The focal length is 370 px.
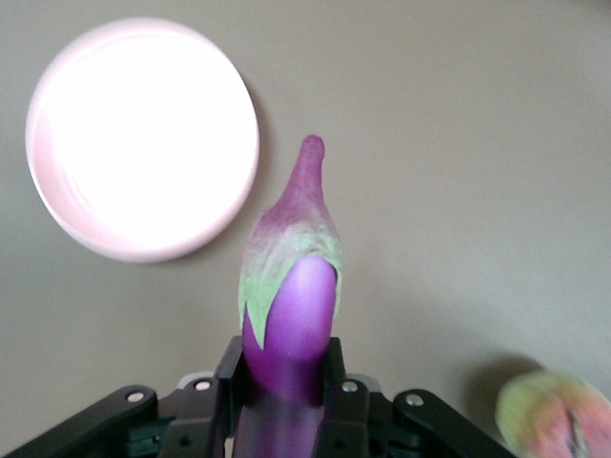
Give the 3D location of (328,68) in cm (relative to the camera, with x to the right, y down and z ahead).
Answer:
(1.8, -14.7, 32.9)

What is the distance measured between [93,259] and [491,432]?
1.252 ft

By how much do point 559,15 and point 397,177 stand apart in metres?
0.200

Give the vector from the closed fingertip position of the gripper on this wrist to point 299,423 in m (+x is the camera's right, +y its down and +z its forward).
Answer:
(0.007, 0.006, -0.032)

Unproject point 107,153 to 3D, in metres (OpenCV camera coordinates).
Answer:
(-0.178, -0.071, 0.325)

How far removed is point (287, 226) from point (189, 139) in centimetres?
23.2

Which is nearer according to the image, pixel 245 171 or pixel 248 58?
pixel 245 171

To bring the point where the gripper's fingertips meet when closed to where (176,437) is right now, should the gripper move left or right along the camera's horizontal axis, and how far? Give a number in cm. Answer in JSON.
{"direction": "left", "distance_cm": 2.1}

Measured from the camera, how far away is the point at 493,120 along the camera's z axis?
32.1cm

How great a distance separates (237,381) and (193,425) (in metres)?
0.044

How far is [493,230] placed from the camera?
1.045ft

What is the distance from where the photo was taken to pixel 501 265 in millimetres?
317

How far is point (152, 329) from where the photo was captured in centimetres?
32.8

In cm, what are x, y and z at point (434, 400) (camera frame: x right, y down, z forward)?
(3.8, 5.0, 11.0)

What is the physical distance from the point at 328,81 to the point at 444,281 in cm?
20.3

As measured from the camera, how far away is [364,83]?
32.7 centimetres

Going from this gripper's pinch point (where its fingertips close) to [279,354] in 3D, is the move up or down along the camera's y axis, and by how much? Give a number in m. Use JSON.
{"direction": "up", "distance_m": 0.020}

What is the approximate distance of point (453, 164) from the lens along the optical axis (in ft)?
1.056

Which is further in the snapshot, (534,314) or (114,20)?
(114,20)

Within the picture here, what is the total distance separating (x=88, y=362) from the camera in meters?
0.330

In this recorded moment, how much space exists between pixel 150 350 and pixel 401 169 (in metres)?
0.274

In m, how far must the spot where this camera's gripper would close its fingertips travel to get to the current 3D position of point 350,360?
0.170

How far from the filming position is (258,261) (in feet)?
0.429

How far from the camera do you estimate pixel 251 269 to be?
0.133 metres
